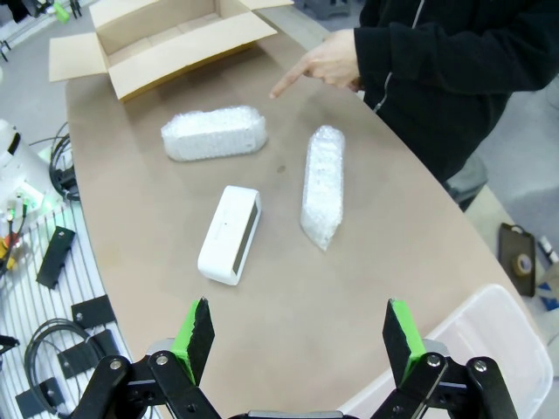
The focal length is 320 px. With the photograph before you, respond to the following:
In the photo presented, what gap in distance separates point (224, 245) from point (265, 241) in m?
0.10

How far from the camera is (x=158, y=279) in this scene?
465 millimetres

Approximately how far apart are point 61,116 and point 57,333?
1986 mm

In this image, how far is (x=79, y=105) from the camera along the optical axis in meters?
0.64

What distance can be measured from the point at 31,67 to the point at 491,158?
4083mm

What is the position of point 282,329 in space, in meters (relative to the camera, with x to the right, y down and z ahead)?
(0.004, 0.162, 0.434)

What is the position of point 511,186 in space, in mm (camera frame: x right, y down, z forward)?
(1496, -194, 1661)

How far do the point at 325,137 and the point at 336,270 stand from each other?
205 millimetres

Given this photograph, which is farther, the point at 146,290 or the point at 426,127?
the point at 426,127

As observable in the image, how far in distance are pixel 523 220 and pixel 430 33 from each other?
1.77 meters

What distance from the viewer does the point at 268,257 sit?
1.581ft

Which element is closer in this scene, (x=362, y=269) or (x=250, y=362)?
(x=250, y=362)

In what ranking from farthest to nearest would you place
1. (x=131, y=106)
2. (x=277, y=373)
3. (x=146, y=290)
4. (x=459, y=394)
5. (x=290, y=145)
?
(x=131, y=106) → (x=290, y=145) → (x=146, y=290) → (x=277, y=373) → (x=459, y=394)

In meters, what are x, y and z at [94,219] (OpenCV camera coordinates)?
(-0.335, 0.006, 0.509)

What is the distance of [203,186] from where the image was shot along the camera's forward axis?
21.12 inches

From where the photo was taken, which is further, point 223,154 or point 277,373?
point 223,154

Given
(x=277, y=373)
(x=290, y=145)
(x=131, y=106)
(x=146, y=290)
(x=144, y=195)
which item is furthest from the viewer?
(x=131, y=106)

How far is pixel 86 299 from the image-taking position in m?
0.58

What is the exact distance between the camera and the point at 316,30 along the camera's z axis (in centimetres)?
219.9

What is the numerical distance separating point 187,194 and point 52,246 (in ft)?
1.33

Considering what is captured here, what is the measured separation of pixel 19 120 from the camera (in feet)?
6.14

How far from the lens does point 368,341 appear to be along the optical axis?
1.393 ft

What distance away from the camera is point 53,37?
245.0 centimetres
